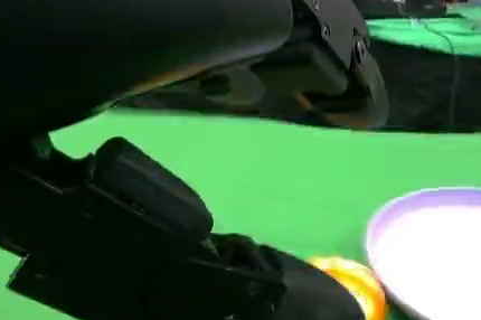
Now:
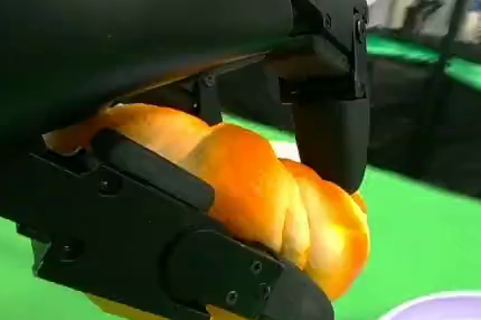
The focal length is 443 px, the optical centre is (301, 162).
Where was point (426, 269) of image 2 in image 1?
[386, 187]
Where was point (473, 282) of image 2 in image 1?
[418, 187]
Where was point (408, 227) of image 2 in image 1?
[365, 163]
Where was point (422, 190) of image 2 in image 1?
[365, 135]
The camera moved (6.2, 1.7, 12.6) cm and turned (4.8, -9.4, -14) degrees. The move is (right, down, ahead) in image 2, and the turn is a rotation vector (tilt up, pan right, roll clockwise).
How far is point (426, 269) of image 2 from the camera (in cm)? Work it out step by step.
In image 1: (386, 187)
Lens distortion: small
Corrected for the turn = (386, 187) rotated by (-4.8, 9.4, 14) degrees = (451, 256)
Disparity in x = 451 - 426 = 25 px
Pixels from centre = 451 - 301 = 150 px
Depth = (focal length * move right - pixels from centre * move ahead) / disparity = (443 * 6.2 - 150 * 12.6) / 25 = (2746.6 - 1890) / 25 = 856.6 / 25 = 34.3 cm
